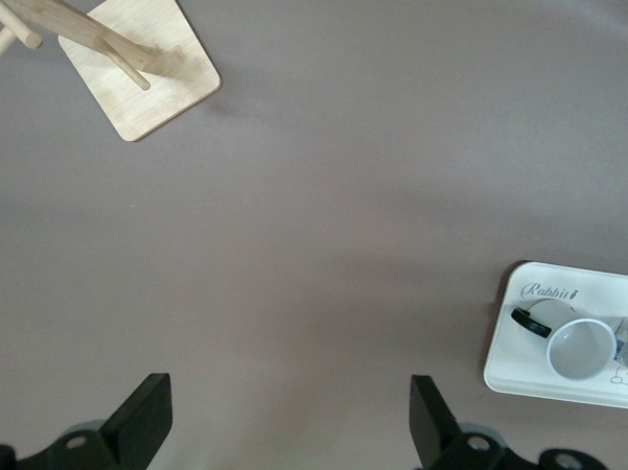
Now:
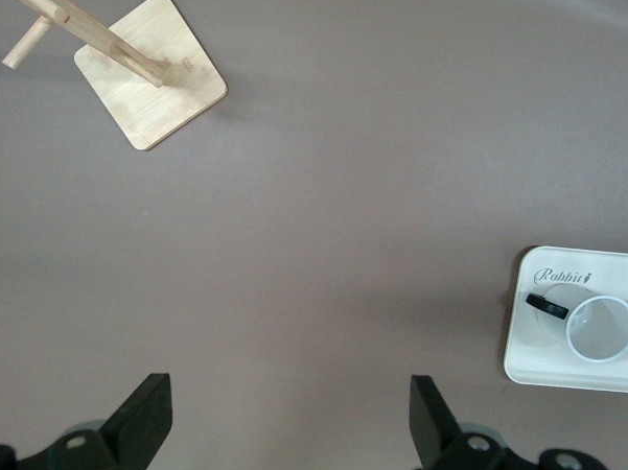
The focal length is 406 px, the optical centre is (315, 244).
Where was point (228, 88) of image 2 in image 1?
[222, 80]
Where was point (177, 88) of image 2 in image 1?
[168, 78]
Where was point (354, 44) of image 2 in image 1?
[357, 42]
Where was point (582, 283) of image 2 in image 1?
[568, 300]
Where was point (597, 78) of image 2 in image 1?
[605, 94]
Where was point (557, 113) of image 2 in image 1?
[561, 128]
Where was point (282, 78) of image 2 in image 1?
[279, 74]
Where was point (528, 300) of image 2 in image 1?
[513, 315]
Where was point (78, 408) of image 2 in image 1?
[63, 394]
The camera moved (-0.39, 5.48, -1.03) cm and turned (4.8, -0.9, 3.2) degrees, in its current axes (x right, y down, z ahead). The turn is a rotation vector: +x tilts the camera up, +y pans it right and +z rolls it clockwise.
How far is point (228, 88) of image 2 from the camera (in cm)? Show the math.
In image 1: (222, 80)
Lens distortion: small
Without the rotation = (222, 80) rotated by (-4.8, 0.9, -3.2) degrees = (223, 124)
Parallax in y = 124 - 88 = 36 px
Pixels from centre = 124 - 244 = -120 px
Depth = (focal length · move down - pixels from centre · move ahead) / parallax = (406 · 5.48 - (-120) · (-1.03)) / 36 = (2224.88 - 123.6) / 36 = 2101.28 / 36 = 58.4 cm
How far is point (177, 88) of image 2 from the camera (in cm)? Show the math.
In image 1: (168, 78)
Lens distortion: small
Without the rotation = (168, 78) rotated by (-4.8, 0.9, -3.2) degrees = (172, 125)
Parallax in y = 125 - 88 = 37 px
Pixels from centre = 125 - 244 = -119 px
Depth = (focal length · move down - pixels from centre · move ahead) / parallax = (406 · 5.48 - (-119) · (-1.03)) / 37 = (2224.88 - 122.57) / 37 = 2102.31 / 37 = 56.8 cm
